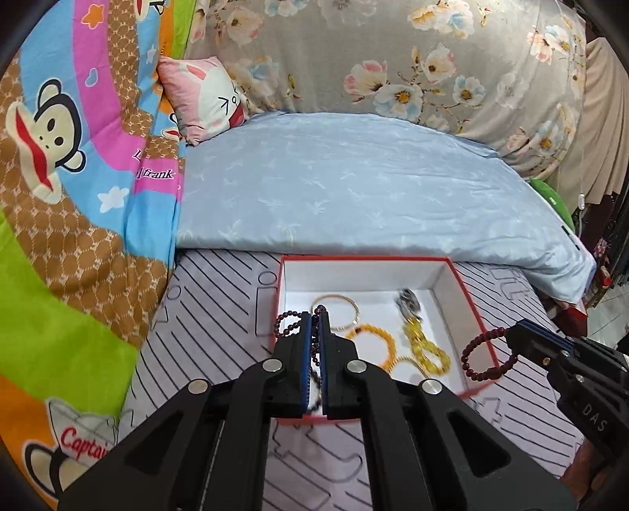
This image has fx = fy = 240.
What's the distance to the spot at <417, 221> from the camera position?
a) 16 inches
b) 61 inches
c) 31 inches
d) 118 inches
a
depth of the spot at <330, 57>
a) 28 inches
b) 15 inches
a
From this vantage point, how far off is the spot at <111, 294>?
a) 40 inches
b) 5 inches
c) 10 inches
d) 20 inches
c
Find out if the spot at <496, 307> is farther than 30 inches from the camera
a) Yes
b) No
b
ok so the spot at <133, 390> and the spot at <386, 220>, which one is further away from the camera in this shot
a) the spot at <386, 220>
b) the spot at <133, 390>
a
